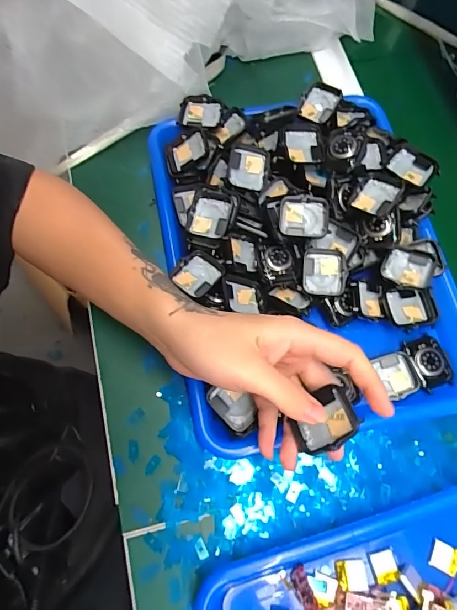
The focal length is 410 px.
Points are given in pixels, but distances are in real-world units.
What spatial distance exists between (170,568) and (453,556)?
218 millimetres

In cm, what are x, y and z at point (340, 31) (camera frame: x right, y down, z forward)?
(13.2, -32.4, 48.2)

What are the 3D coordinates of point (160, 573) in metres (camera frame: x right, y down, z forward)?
(-0.052, 0.205, 0.311)

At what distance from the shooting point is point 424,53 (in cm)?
50.6

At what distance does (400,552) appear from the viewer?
314mm

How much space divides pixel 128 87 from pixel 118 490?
0.381 m

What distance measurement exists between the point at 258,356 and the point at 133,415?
15.2 cm

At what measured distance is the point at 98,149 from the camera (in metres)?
0.431

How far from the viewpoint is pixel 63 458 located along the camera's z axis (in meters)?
0.387

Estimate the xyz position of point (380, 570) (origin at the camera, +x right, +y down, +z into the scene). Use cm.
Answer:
(11.5, 20.1, 30.8)

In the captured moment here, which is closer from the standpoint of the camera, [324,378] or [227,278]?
[324,378]

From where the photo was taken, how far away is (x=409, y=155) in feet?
1.245

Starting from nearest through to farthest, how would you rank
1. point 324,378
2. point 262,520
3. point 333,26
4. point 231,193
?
point 324,378
point 262,520
point 231,193
point 333,26

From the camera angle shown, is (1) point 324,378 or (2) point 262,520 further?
(2) point 262,520

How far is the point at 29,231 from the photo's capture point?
13.53 inches

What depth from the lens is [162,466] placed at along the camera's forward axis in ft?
1.109

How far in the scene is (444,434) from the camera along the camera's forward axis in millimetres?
351

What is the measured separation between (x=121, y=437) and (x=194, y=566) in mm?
115

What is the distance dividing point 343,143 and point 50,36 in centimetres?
30.6

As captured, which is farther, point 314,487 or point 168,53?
point 168,53

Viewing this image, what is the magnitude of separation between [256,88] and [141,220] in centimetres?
22.3

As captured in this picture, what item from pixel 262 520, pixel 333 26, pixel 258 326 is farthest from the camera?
pixel 333 26

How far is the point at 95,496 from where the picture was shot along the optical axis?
0.439 metres
